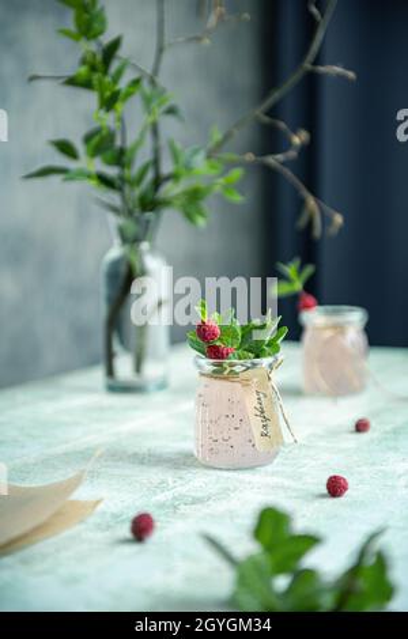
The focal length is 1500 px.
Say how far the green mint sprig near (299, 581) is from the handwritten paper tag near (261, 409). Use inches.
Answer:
10.3 inches
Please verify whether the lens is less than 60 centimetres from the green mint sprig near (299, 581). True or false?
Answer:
false
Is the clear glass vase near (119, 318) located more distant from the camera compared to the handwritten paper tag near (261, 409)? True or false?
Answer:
true
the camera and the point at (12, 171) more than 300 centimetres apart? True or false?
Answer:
false
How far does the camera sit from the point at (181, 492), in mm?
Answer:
1098 millimetres
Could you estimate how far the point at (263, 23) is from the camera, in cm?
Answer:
200.9 centimetres
